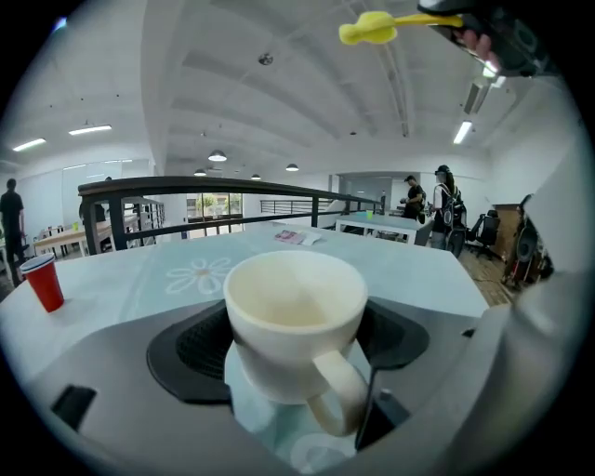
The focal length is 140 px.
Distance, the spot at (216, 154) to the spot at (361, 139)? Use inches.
Approx. 199.7 inches.
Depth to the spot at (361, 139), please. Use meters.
Approx. 4.512 meters.
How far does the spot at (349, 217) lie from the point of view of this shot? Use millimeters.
Approx. 1510 millimeters.
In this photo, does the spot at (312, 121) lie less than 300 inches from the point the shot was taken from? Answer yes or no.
Yes.
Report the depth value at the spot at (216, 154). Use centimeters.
Approx. 313.7 centimeters.
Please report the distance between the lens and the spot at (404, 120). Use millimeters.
Approx. 2584 millimeters.
